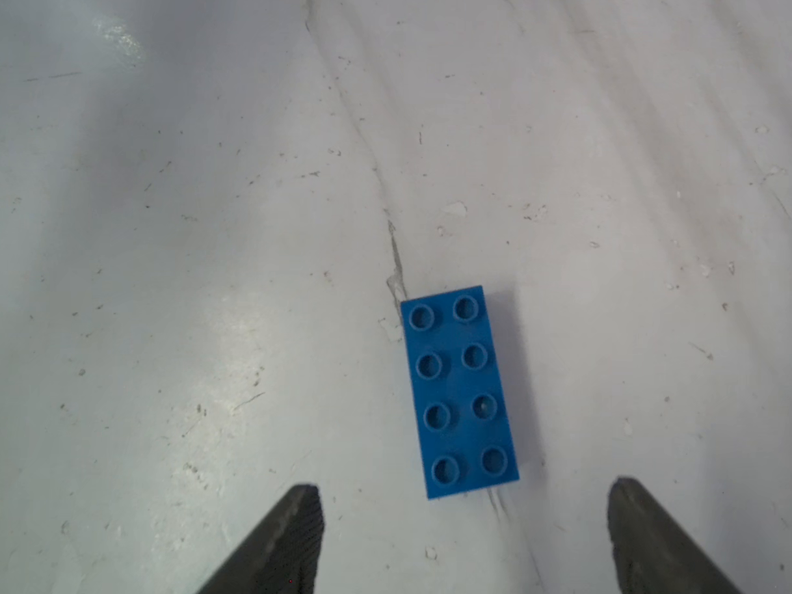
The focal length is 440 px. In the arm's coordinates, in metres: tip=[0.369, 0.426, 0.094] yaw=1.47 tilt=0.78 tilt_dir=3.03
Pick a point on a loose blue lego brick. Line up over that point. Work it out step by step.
Loose blue lego brick: at (461, 393)
Where the gripper would land: (457, 472)
Error right in the image ≈ 0.001 m
Error up in the image ≈ 0.024 m
Image right, in the arm's axes = (cos(yaw), sin(yaw)) = (cos(1.47), sin(1.47)) = (0.101, 0.995)
Image up, in the arm's axes = (-sin(yaw), cos(yaw)) = (-0.995, 0.101)
Move = error right · image right + error up · image up = 0.001 · (0.101, 0.995) + 0.024 · (-0.995, 0.101) = (-0.024, 0.003) m
New position = tip + move = (0.369, 0.426) + (-0.024, 0.003) = (0.345, 0.429) m
Length of the move = √((-0.024)² + 0.003²) = 0.024 m
Already lined up (within 0.02 m)? 0.024 ≥ 0.02, so no
